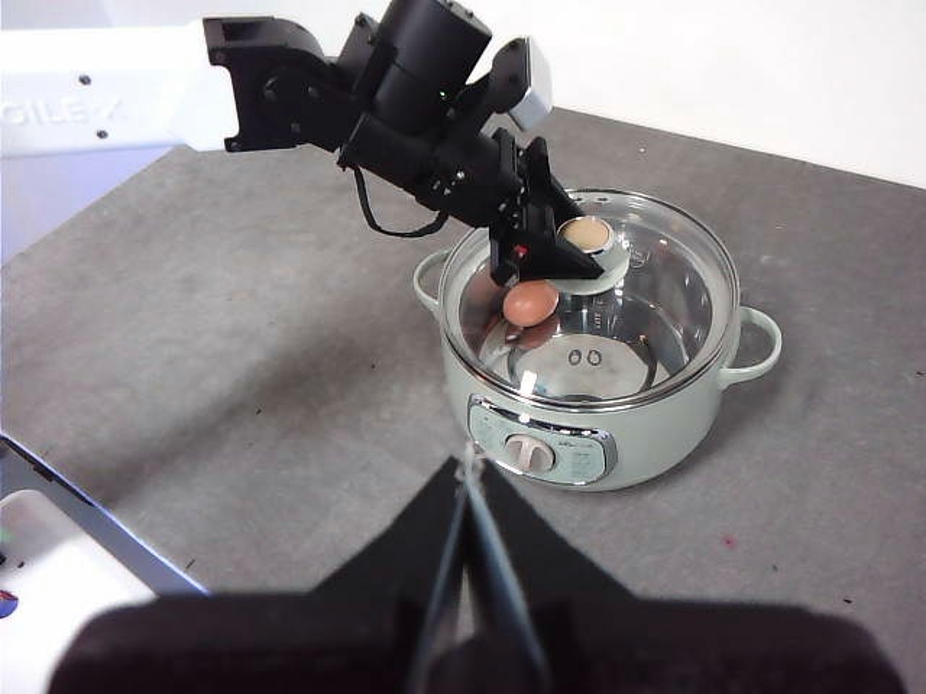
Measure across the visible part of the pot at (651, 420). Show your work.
Real size ≈ 25.8 cm
Edge pixels: (458, 418), (729, 254)
Size in pixels = √((729 - 458)² + (418 - 254)²) = 317 px
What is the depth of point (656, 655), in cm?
5.3
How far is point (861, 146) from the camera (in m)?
0.76
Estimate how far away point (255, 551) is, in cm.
55.9
